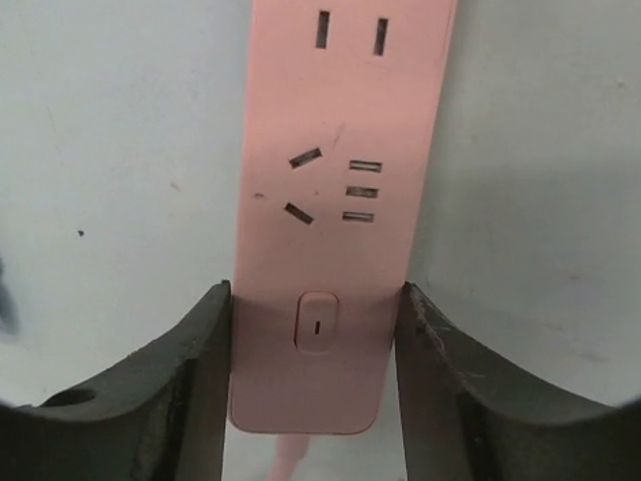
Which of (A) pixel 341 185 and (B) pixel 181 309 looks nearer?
(A) pixel 341 185

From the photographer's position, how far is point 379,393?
14.9 cm

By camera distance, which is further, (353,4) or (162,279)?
(162,279)

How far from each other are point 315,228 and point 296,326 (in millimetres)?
27

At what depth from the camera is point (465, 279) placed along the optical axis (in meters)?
0.148

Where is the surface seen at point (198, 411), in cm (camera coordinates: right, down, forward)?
(-1.7, 2.4, 7.6)

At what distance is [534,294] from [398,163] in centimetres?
5.2

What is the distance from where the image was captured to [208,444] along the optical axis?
0.082 metres

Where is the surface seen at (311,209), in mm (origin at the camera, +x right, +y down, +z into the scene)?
(-2, -7, 127)

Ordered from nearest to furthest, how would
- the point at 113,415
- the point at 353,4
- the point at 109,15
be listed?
the point at 113,415
the point at 353,4
the point at 109,15

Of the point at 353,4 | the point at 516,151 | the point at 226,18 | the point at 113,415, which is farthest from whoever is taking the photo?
the point at 226,18

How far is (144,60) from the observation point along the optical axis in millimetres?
193

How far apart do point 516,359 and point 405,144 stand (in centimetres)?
6.9

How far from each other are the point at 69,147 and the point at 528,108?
0.619ft

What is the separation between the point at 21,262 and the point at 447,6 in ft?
0.829

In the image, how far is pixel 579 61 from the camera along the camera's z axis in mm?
120

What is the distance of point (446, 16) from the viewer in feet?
0.369

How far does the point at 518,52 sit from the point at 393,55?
3.4 cm

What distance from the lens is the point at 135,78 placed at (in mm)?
197

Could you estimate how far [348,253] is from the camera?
0.432 ft

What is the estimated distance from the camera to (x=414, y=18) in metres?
0.112

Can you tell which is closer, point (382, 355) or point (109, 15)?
point (382, 355)

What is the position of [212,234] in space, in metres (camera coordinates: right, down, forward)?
(-0.040, -0.002, 0.196)
